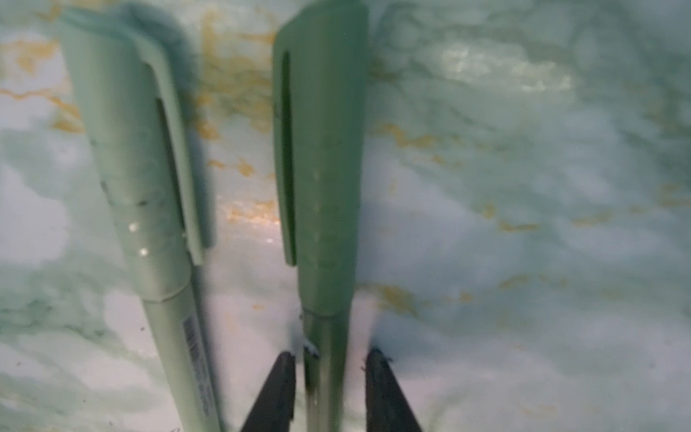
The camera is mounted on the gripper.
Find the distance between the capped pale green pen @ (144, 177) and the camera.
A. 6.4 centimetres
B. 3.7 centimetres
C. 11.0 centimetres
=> A
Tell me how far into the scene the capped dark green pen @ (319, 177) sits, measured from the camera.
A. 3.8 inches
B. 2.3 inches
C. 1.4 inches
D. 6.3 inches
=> B
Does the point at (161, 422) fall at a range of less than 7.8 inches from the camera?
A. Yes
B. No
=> A
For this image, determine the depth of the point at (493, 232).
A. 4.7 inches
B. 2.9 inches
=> B
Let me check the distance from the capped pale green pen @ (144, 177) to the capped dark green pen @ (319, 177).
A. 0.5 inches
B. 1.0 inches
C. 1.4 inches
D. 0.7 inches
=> C
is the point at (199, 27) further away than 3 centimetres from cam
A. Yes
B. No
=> A
